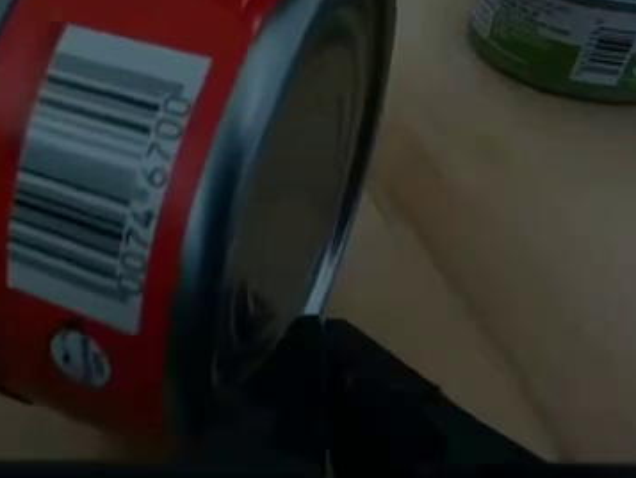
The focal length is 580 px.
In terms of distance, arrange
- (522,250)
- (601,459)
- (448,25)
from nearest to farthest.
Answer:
(601,459), (522,250), (448,25)

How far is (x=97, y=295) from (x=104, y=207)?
0.010 m

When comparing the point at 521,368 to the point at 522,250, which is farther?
the point at 522,250

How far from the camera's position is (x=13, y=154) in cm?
6.4

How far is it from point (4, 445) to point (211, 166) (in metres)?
0.079

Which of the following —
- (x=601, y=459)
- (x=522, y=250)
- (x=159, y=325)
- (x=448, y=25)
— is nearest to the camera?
(x=159, y=325)

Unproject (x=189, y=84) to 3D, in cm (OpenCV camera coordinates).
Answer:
(-1.4, -1.7, 6.2)

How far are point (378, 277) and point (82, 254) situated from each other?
0.084m

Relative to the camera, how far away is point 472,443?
0.062 m

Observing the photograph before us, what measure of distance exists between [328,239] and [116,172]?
0.223ft

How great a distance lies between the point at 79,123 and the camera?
0.206 feet

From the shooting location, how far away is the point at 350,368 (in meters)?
0.083

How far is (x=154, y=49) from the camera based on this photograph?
6.3 centimetres

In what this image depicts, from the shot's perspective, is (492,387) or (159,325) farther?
(492,387)

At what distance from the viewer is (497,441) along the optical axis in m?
0.064

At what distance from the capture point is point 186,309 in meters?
0.063

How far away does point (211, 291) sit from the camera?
6.3 cm

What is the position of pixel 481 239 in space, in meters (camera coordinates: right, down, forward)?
(0.041, 0.000, 0.147)

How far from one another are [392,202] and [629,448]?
0.077 metres

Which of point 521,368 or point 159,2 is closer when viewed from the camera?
point 159,2

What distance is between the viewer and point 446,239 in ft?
0.482

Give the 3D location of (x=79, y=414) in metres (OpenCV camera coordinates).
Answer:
(-0.033, 0.024, 0.076)

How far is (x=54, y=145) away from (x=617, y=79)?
0.577ft
